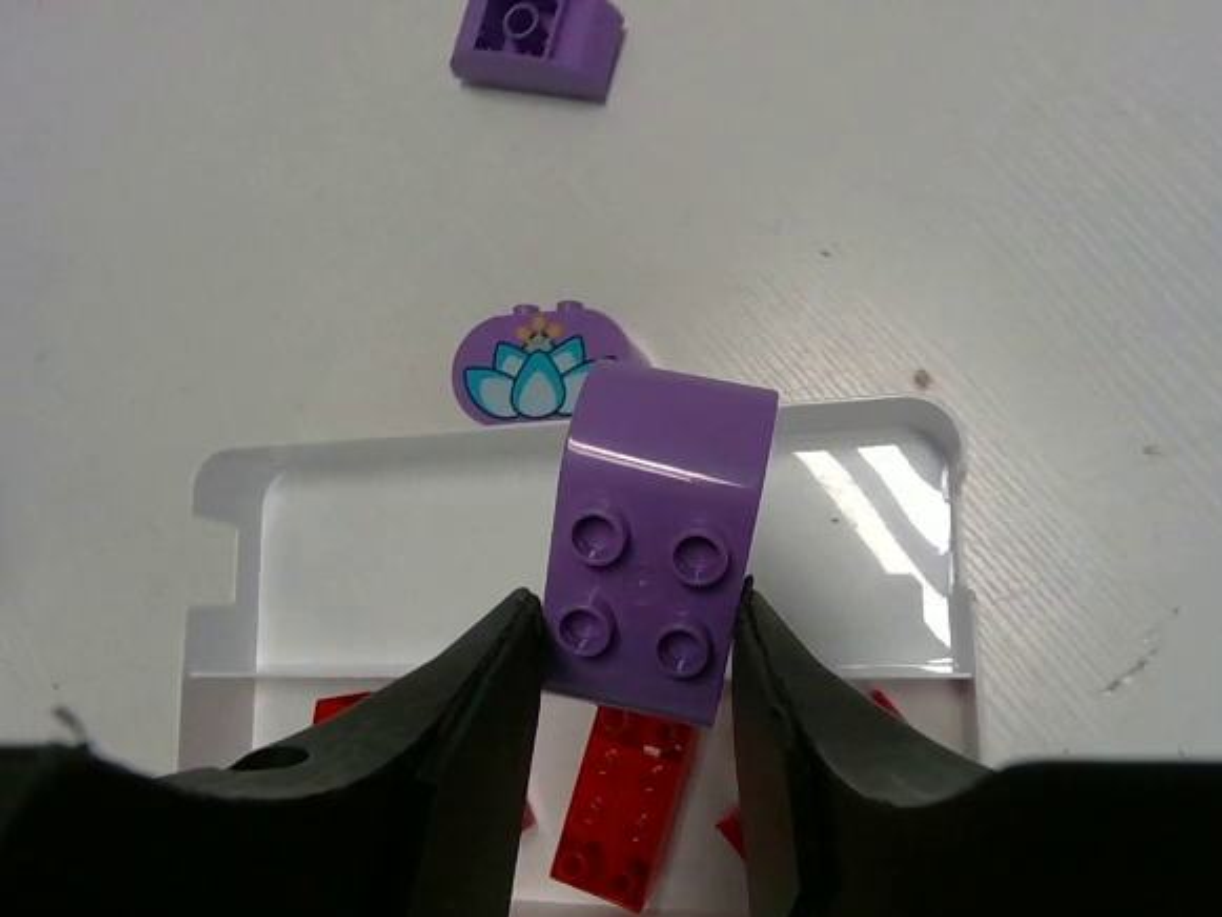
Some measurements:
(1) I'm curious how wide the purple lego at [665, 446] is.
Solution: 31 mm
(2) What's the distance between the white tray at [375, 545] and the purple lego at [665, 446]?
Solution: 213 mm
(3) In the real world, how long is the purple lego at [665, 446]?
Solution: 56 mm
(4) Of the two, the red lego at [638, 756] and the white tray, which is closest to the camera?
Solution: the red lego
(5) Say the depth of the purple lego at [665, 446].
Solution: 130 mm
